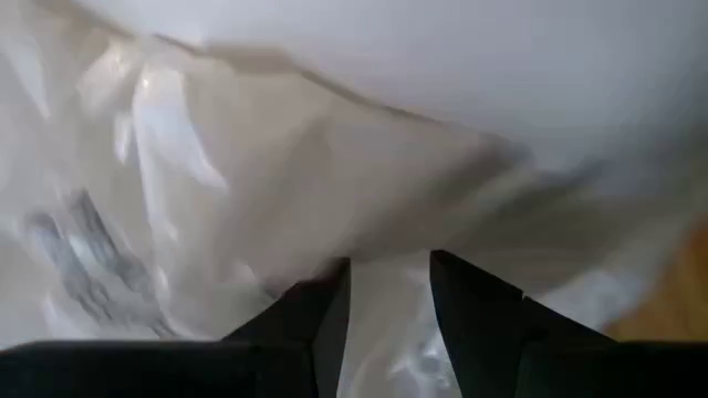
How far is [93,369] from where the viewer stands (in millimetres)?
35

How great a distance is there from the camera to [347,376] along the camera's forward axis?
12.0 centimetres

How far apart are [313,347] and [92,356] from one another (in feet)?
0.101

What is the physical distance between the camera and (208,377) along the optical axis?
0.115 feet

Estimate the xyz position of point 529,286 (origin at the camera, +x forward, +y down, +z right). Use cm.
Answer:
(12.7, 3.0, 6.2)

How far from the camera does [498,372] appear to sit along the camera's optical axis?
0.065 m

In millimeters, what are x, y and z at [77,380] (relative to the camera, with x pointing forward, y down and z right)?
(35, 18, -28)

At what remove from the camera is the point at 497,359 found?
0.065 meters

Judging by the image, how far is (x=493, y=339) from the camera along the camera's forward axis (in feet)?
0.217

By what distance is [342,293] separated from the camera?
82mm

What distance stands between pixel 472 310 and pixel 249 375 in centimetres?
5.3

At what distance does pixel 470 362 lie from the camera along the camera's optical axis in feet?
0.250

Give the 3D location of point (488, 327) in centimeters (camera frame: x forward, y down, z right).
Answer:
(6.8, 2.4, 2.5)

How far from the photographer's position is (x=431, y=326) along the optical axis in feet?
0.395
